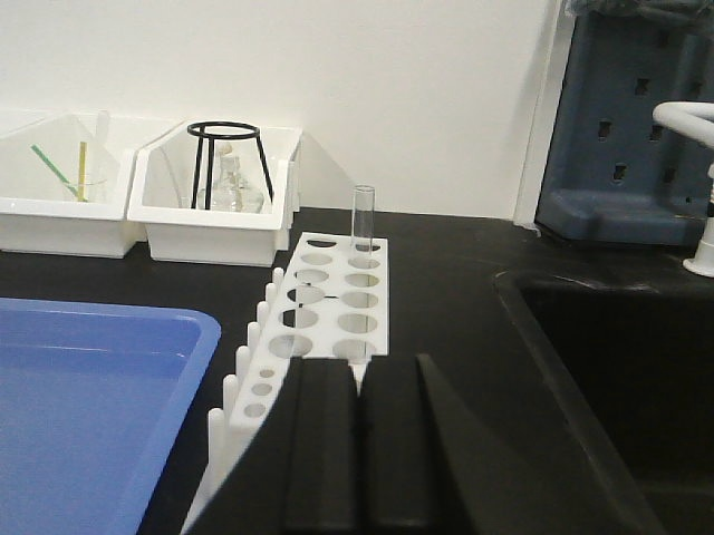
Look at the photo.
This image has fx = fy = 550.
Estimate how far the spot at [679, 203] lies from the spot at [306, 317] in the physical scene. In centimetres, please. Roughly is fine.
~65 centimetres
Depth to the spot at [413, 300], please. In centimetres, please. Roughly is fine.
~56 centimetres
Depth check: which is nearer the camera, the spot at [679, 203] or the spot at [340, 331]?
the spot at [340, 331]
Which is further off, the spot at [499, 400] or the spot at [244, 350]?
the spot at [499, 400]
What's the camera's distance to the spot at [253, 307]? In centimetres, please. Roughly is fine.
~52 centimetres
